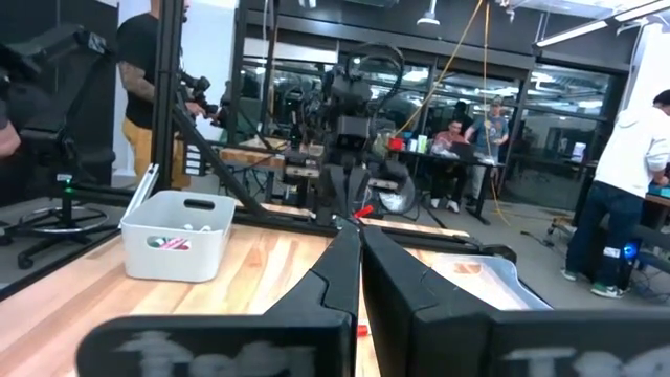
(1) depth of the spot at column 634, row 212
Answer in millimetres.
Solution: 2689
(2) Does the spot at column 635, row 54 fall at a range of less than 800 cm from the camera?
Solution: Yes.
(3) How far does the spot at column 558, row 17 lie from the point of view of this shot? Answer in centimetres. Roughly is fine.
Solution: 400
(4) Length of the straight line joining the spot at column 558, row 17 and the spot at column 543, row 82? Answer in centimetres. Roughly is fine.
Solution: 74
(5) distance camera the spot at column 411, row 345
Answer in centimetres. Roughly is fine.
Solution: 6
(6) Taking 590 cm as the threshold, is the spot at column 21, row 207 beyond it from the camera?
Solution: No.
